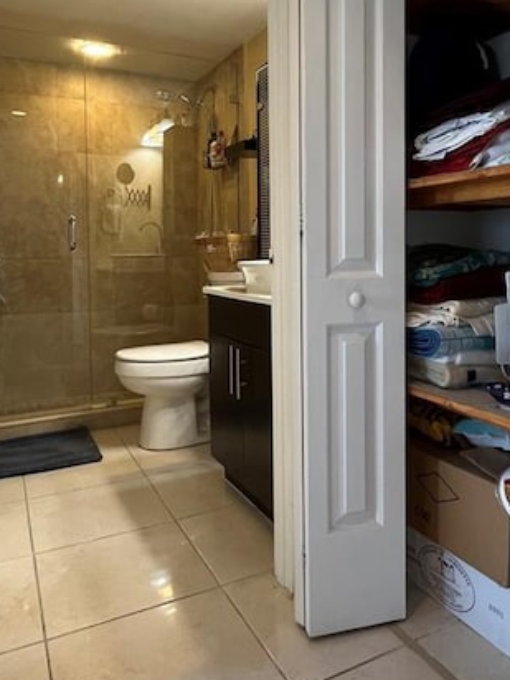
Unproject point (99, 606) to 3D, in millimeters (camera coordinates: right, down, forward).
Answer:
(-429, 743, 1756)

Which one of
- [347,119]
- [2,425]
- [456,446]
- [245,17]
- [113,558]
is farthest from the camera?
[2,425]

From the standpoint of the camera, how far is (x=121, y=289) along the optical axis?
3.73 m

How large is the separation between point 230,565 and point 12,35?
2940 millimetres

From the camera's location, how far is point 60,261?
3.57 m

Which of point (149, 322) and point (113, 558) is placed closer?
point (113, 558)

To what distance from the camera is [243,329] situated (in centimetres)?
213

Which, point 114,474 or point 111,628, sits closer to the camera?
point 111,628

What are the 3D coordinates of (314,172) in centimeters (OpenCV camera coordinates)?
(16, -43, 133)

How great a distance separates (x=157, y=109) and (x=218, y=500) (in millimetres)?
2521

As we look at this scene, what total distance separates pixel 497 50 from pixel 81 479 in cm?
246

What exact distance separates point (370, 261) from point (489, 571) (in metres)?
0.86

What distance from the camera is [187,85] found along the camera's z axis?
11.7 ft

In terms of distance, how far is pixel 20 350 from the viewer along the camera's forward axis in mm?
3535

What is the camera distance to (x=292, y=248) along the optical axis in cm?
148

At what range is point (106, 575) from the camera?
1.91 meters

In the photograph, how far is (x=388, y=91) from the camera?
133 centimetres

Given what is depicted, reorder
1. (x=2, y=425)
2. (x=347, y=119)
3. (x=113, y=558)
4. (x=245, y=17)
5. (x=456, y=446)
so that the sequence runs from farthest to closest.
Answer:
(x=2, y=425), (x=245, y=17), (x=113, y=558), (x=456, y=446), (x=347, y=119)

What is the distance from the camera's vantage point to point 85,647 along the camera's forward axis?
159 centimetres

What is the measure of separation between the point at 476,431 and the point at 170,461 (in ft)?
5.64

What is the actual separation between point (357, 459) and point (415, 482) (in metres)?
0.34

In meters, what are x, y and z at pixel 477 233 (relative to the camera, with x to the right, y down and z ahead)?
(0.77, -0.37, 1.77)

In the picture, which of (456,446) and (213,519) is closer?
(456,446)
